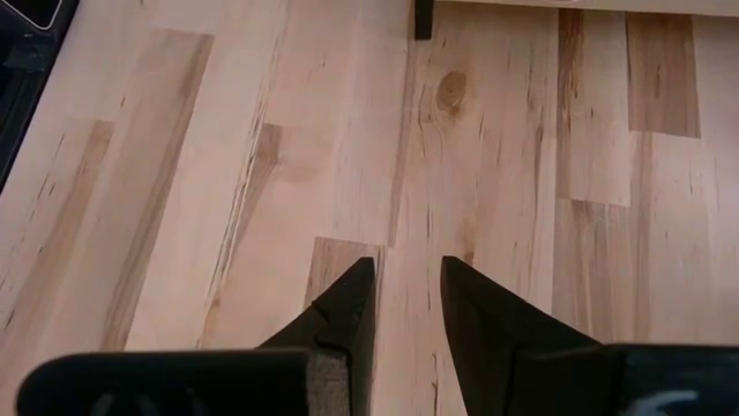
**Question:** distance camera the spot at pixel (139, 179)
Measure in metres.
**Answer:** The spot at pixel (139, 179) sits about 0.215 metres away.

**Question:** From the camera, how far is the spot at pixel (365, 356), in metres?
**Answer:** The depth is 0.076 metres.

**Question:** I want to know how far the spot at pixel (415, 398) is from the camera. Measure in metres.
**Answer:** Close to 0.189 metres.

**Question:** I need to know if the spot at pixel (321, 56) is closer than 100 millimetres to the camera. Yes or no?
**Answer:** No.

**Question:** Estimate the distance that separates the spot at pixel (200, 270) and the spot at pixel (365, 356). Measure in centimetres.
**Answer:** About 15.7 centimetres.

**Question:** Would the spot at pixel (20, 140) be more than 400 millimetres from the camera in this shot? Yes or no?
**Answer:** No.

